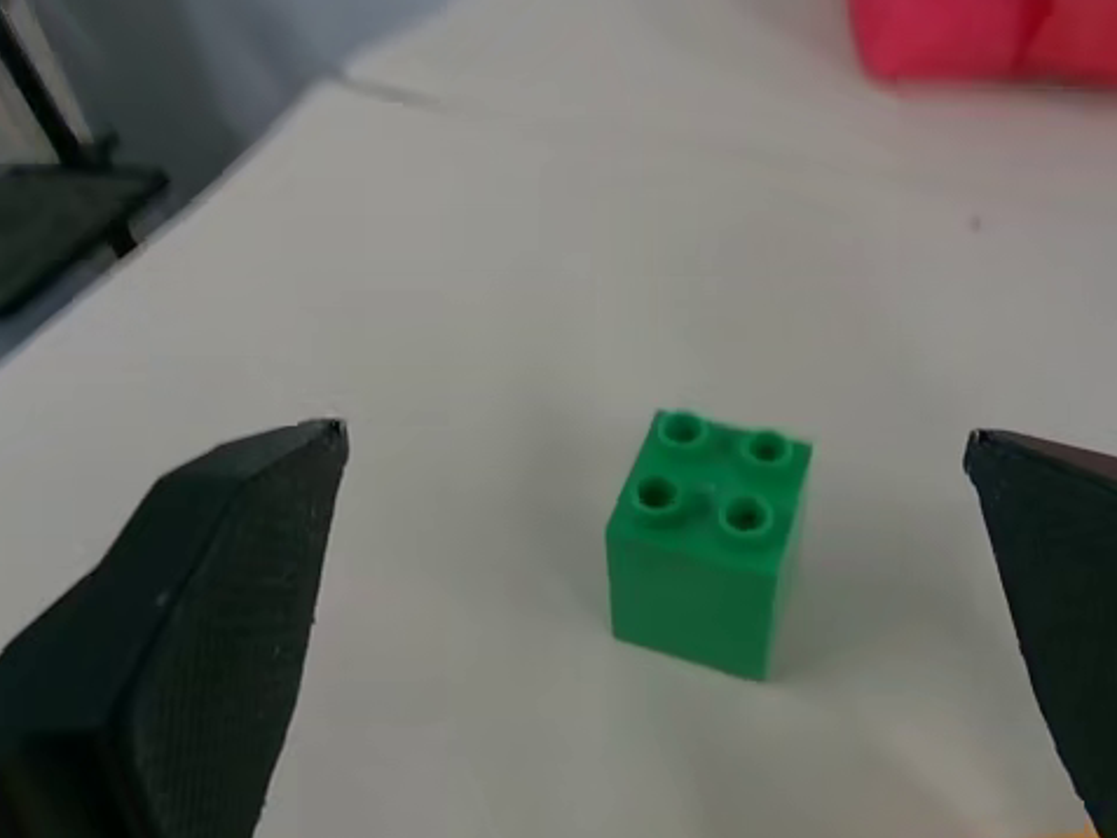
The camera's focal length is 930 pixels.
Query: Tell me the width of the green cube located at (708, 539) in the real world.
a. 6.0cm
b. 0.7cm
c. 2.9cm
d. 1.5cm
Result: c. 2.9cm
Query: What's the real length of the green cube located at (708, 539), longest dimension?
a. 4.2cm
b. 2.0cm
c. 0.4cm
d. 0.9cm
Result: a. 4.2cm
